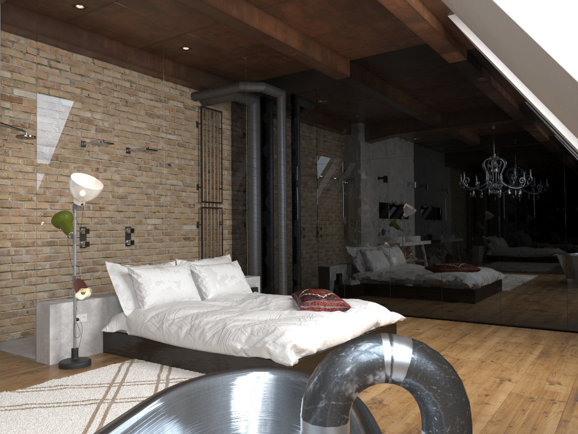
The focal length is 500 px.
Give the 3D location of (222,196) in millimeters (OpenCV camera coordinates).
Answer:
(-828, -248, 6194)

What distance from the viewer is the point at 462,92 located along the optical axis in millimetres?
5909

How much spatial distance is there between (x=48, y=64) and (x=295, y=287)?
4289mm

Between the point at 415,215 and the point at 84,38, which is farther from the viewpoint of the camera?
the point at 415,215

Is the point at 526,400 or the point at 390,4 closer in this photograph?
the point at 526,400

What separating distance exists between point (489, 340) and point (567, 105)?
4.00 metres

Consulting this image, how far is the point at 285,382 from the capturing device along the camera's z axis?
1.77 m

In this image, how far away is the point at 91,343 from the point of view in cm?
444

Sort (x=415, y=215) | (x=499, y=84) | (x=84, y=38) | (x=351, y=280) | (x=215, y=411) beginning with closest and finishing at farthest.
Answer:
(x=215, y=411)
(x=84, y=38)
(x=499, y=84)
(x=415, y=215)
(x=351, y=280)

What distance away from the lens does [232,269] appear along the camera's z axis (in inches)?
217

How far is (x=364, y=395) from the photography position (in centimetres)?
331

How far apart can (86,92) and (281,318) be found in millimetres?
2769

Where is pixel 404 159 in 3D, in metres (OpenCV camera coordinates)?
(1.46, -0.72, 6.30)

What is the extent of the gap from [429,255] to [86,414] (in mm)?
4330

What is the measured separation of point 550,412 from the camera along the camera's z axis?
9.78ft

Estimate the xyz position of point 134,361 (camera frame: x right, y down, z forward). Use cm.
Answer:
(-129, 121, 419)

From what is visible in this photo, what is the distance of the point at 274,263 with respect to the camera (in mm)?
7430

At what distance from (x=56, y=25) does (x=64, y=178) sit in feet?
4.48

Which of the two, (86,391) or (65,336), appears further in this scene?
(65,336)

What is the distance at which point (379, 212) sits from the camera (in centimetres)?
648

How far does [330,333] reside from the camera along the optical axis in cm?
384

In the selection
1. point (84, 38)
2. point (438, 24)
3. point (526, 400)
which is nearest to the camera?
point (526, 400)

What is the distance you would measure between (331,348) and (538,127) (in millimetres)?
3501
